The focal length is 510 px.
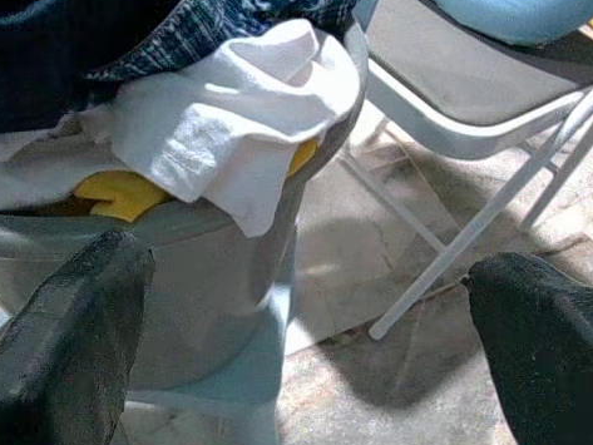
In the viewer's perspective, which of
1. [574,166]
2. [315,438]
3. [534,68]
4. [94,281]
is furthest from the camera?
[574,166]

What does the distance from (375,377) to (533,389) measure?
0.767 meters

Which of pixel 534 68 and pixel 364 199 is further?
pixel 364 199

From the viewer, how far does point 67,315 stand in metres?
0.066

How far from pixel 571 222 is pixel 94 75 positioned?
1.082m

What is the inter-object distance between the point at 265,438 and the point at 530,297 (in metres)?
0.573

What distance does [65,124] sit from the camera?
217 millimetres

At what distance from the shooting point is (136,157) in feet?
0.660

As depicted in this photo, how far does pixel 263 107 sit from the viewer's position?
8.04 inches

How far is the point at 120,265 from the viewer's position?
0.086 meters

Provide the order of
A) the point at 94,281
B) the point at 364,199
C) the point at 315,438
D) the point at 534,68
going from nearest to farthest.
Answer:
the point at 94,281, the point at 534,68, the point at 315,438, the point at 364,199

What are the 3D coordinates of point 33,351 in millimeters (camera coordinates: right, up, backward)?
(-32, -16, -60)

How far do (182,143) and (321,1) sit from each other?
119 millimetres

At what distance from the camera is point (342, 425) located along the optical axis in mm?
756

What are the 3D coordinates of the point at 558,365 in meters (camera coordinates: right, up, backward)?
(0.039, -0.021, -0.075)

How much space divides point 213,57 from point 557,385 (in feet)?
0.556

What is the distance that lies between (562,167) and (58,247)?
2.792 ft

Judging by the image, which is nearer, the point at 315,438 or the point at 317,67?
the point at 317,67

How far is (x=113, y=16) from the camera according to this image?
0.593 feet

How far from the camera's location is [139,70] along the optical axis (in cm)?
19.4

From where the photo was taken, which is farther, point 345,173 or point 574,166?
point 345,173

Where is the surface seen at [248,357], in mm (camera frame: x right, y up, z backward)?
(-49, -139, -510)

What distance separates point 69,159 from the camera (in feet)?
0.705
